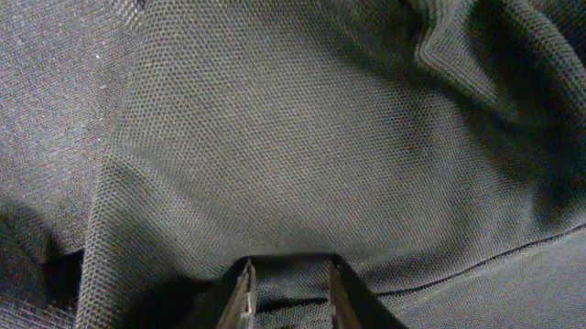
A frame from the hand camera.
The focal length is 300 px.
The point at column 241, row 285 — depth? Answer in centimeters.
7.6 centimeters
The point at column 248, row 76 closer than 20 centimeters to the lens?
yes
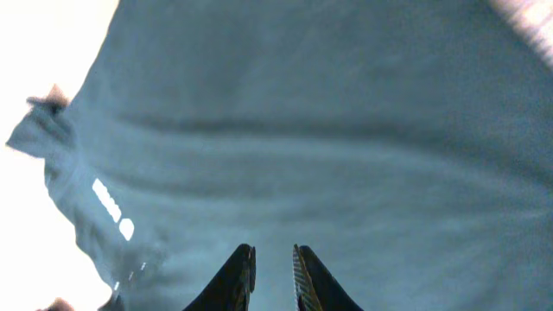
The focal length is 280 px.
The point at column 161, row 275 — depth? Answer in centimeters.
38.1 centimeters
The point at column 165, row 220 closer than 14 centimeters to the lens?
no
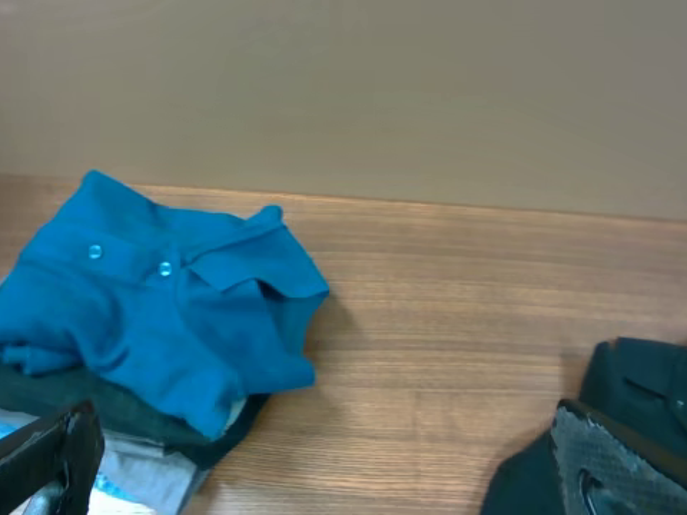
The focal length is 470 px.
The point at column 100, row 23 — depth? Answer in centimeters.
46.2 centimeters
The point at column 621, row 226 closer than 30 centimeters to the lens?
no
